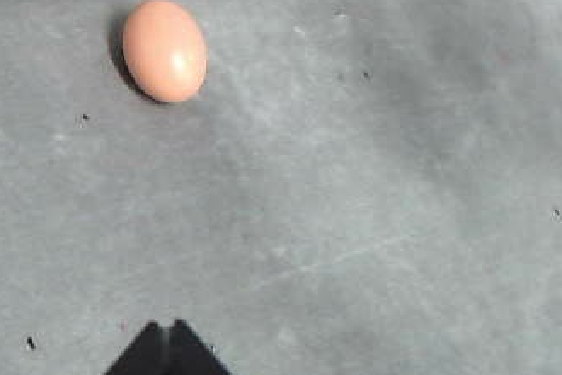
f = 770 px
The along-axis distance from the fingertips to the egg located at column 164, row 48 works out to 29.1 cm.
